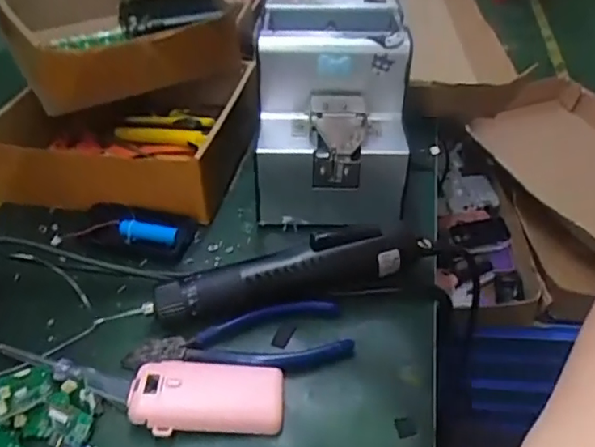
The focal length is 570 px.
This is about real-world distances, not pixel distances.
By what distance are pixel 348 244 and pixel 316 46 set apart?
6.25 inches

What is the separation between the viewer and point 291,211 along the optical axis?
1.594ft

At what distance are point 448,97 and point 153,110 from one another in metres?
0.316

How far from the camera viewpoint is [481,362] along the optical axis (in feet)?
2.890

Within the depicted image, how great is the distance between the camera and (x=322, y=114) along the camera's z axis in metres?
0.453

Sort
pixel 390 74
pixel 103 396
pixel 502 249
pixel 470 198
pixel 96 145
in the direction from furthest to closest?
pixel 470 198 > pixel 502 249 > pixel 96 145 > pixel 390 74 > pixel 103 396

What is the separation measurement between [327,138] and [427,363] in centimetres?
18.8

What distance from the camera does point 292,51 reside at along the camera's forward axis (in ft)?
1.487

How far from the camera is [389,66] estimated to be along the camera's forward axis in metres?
0.459

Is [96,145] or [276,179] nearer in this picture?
[276,179]

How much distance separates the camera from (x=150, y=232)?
474mm

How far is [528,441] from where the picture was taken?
268 mm

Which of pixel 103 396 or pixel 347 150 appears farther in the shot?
pixel 347 150

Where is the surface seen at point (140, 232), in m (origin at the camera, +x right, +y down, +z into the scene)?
(-0.130, 0.007, 0.474)

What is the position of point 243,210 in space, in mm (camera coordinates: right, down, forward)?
(-48, -11, 516)

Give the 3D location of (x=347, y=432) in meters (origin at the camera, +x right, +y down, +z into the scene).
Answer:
(0.031, 0.128, 0.353)

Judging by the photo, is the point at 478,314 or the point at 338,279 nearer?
the point at 338,279

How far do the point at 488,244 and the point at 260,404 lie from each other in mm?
665

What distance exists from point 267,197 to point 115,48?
0.629 ft

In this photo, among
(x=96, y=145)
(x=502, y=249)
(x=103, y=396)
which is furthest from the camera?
(x=502, y=249)

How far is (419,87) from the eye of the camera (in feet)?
1.957

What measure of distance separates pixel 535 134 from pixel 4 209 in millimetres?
1091

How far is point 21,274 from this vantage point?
451mm
